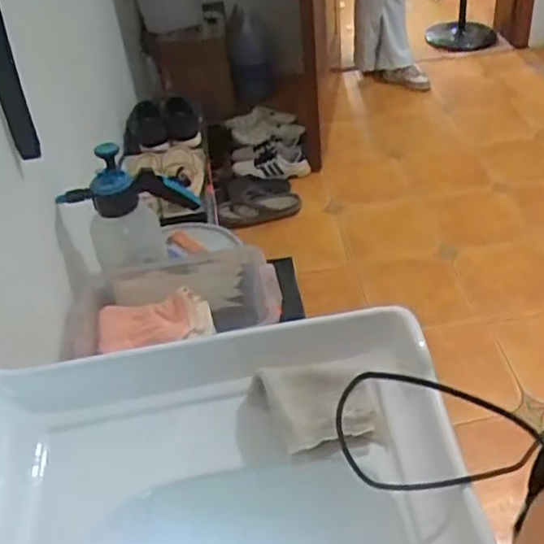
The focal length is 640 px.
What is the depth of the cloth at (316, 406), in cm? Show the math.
Edge pixels: (270, 413), (370, 390)
Real size ≈ 10.4 cm
Size in pixels = √((370 − 270)² + (413 − 390)²) = 103 px
Distance = focal length × real size / size in pixels = 640 × 10.4 / 103 = 64.6 cm
